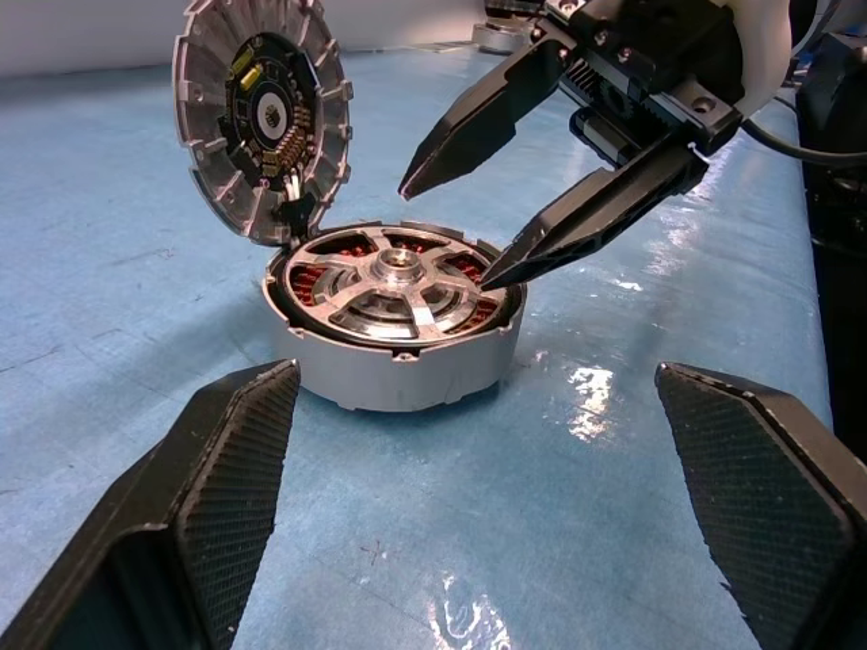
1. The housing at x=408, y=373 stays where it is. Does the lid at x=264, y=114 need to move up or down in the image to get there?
down
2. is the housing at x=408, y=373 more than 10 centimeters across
nope
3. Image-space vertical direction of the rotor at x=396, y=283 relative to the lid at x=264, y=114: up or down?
down
